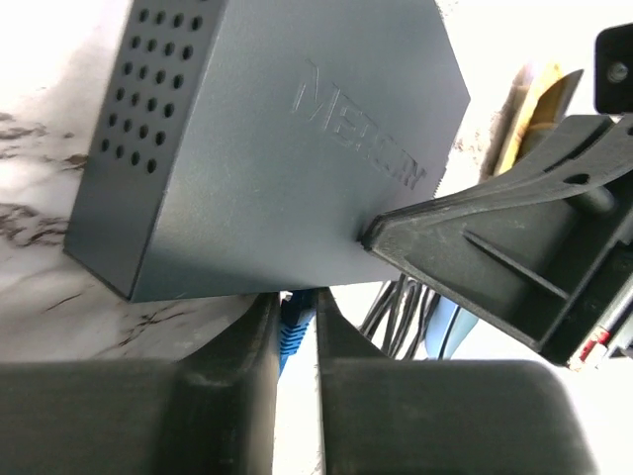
camera-to-blue plug at x=293, y=332 distance - 13.3 cm
the spot at x=104, y=176 camera range - 7.2 cm
range the spot at x=61, y=296 to the spot at x=165, y=347 - 3.9 cm
